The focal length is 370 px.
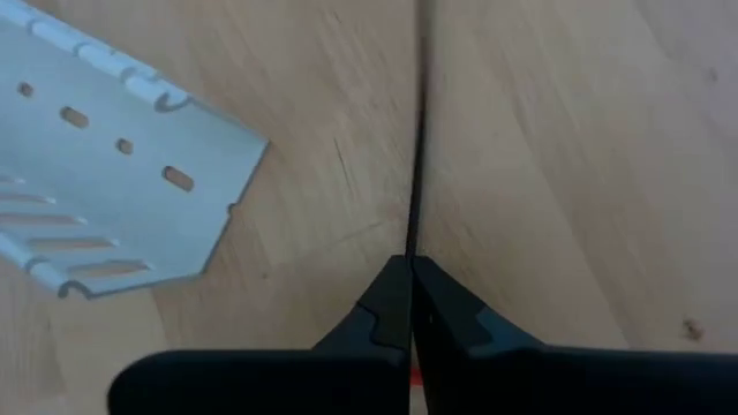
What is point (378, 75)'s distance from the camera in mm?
103

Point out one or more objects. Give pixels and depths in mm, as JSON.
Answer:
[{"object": "thin black strip", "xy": [419, 143], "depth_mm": 101}]

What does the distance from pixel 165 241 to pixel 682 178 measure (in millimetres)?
142

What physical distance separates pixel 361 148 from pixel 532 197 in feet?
0.155

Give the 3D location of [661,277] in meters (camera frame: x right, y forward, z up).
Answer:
(0.073, 0.093, -0.017)

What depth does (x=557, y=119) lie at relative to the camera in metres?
0.097

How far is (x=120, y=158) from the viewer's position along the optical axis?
0.113 meters

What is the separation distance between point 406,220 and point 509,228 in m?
0.027

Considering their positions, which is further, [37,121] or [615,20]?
[37,121]

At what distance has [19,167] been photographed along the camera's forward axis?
0.118m

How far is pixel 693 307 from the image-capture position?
0.303 feet

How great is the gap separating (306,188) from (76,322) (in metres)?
0.086

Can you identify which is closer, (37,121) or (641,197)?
(641,197)

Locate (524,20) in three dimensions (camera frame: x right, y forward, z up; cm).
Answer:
(4.0, 9.8, 5.0)

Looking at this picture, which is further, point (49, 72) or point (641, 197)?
point (49, 72)

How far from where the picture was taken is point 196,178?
110 mm

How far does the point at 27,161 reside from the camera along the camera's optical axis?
0.118 metres

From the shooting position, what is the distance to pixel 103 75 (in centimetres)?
11.3
